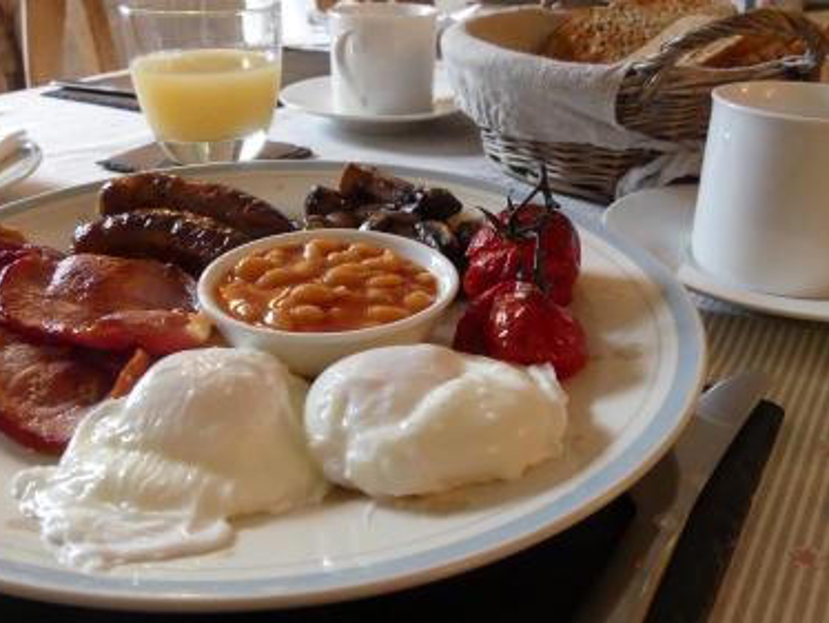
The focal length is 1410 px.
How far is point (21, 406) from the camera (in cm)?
45.2
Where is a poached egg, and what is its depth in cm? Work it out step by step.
Pixel: (176, 462)
Edge pixels: (41, 526), (302, 402)
Size in the image = √((302 − 41)² + (526 − 402)²) = 289 px
Actual size ≈ 8.4 cm
Depth = focal length × actual size / size in the image = 1410 × 8.4 / 289 = 41.0 cm
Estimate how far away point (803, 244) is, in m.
0.517
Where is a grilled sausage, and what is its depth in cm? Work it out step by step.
Pixel: (193, 202)
Edge pixels: (103, 187), (291, 222)
Size in the image = √((291 − 103)² + (222 − 187)²) = 191 px
Actual size ≈ 7.7 cm
Depth = focal length × actual size / size in the image = 1410 × 7.7 / 191 = 56.8 cm
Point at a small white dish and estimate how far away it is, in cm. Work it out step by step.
Pixel: (329, 342)
Edge pixels: (207, 313), (457, 291)
Size in the image = √((457 − 207)² + (313 − 291)²) = 251 px
Actual size ≈ 8.4 cm
Depth = focal length × actual size / size in the image = 1410 × 8.4 / 251 = 47.2 cm
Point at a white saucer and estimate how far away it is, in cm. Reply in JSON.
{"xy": [672, 251], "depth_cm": 56.2}
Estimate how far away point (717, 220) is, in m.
0.539
